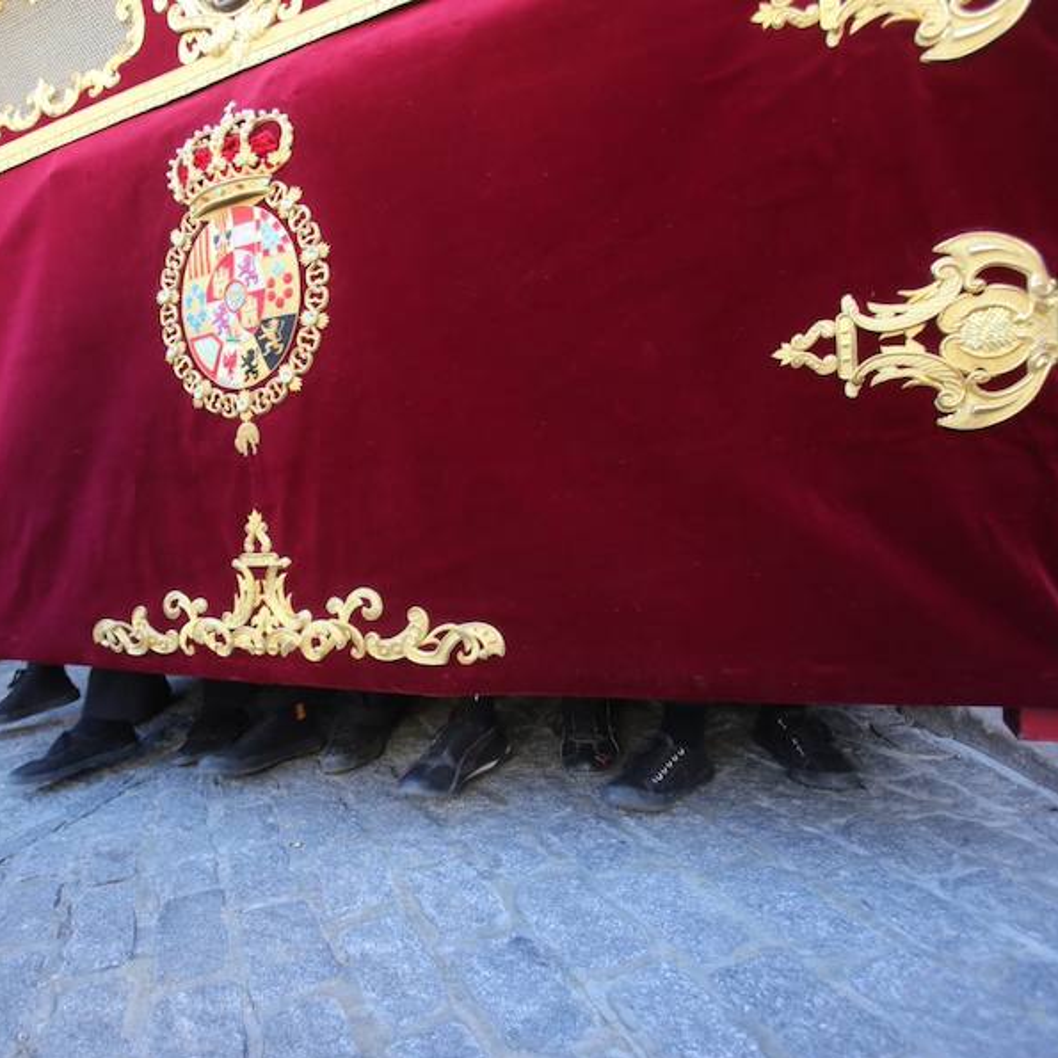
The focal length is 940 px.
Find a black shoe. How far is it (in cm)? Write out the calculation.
Pixel: (77, 756)
Edge pixels: (11, 776), (137, 738)
Span in pixels = √((137 - 11)² + (776 - 738)²) = 132 px
Actual span ≈ 29.5 cm
Depth = focal length × actual span / span in pixels = 940 × 29.5 / 132 = 210.1 cm
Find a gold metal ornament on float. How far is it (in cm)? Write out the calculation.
Pixel: (294, 628)
Edge pixels: (95, 625), (504, 639)
Span in pixels = √((504 - 95)² + (639 - 625)²) = 409 px
Actual span ≈ 82.1 cm
Depth = focal length × actual span / span in pixels = 940 × 82.1 / 409 = 188.7 cm
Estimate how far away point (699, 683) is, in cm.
157.0
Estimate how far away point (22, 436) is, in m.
2.123
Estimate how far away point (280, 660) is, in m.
1.879
